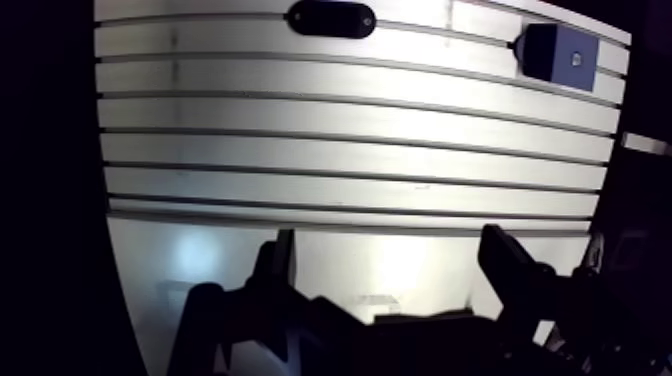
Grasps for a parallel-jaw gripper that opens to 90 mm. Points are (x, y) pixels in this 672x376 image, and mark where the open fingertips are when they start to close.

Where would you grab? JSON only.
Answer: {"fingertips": [[553, 88], [560, 22]]}

